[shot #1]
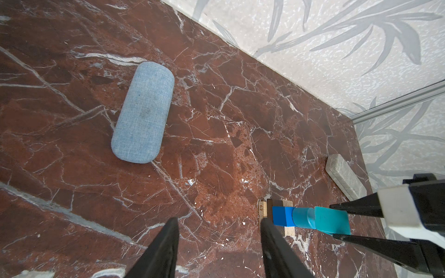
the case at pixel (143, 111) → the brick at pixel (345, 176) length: 22 in
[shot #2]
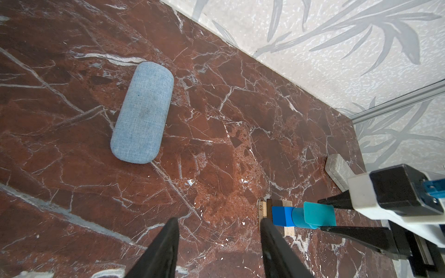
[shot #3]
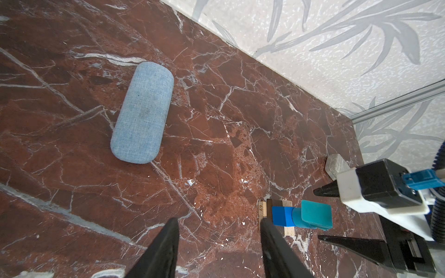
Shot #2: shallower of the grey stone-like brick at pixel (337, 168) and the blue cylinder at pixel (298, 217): the blue cylinder
